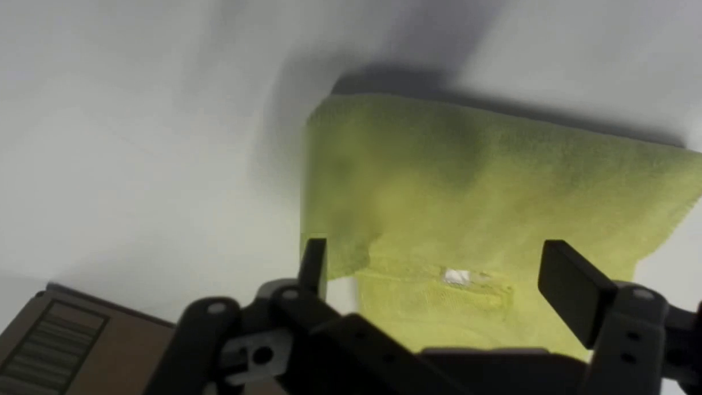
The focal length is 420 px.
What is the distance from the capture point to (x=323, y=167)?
19.8 cm

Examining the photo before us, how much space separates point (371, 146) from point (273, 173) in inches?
2.70

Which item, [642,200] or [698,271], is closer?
[642,200]

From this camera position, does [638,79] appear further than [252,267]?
No

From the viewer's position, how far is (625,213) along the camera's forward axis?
224 mm

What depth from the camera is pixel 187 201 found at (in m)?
0.252

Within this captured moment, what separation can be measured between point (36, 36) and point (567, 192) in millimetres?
270

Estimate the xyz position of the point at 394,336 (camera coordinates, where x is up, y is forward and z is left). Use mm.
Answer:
(-103, 310, -32)

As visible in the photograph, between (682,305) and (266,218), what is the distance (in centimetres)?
29.2

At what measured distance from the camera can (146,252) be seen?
0.914 feet

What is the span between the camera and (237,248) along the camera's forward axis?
0.273 metres

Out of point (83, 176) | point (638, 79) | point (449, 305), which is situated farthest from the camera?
point (449, 305)

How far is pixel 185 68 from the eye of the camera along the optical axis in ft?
0.671

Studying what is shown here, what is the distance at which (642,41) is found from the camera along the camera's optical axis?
0.619ft

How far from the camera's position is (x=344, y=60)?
0.198 meters

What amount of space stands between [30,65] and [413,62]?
187 mm

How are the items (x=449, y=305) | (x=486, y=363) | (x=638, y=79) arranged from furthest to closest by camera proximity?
(x=449, y=305), (x=638, y=79), (x=486, y=363)

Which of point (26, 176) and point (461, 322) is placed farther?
point (461, 322)

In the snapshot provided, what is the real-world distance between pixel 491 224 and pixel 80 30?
224 millimetres

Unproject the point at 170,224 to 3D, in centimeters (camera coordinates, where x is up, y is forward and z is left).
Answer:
(-1.7, 26.3, 11.2)

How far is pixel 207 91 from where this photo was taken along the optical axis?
0.210 m

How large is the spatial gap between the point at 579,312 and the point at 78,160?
0.256 meters

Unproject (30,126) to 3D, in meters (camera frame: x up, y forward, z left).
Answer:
(0.038, 0.227, 0.171)
